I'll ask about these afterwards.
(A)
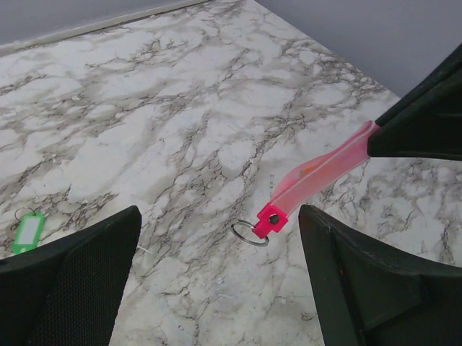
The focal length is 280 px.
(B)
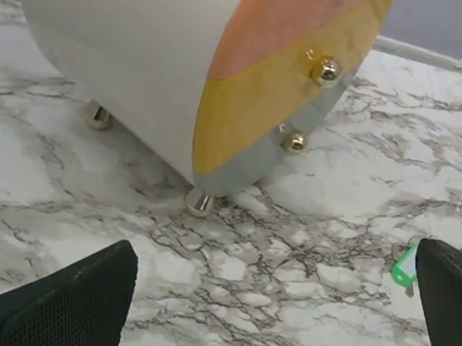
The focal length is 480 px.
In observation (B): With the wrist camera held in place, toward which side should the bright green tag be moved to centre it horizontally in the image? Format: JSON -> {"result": "left"}
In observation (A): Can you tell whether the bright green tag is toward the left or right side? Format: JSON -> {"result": "left"}
